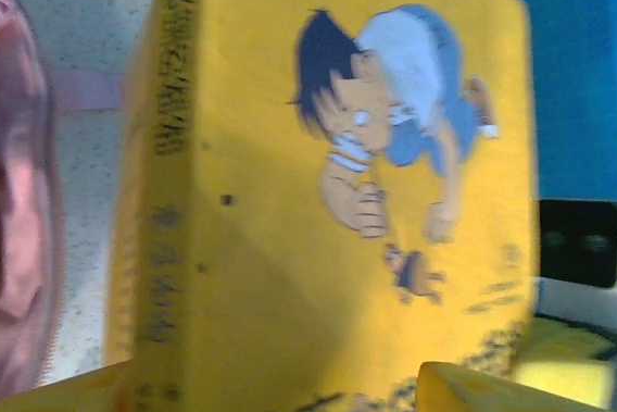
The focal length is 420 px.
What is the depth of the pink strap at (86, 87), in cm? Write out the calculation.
Actual size: about 2.7 cm
Opposite edges: (85, 70), (89, 109)
Apparent size = sqrt((89 - 85)^2 + (109 - 70)^2) = 39 px
Distance = focal length * actual size / apparent size = 420 * 2.7 / 39 = 29.1 cm
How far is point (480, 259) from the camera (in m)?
0.131
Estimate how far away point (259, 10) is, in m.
0.085
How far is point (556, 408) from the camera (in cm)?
6.9
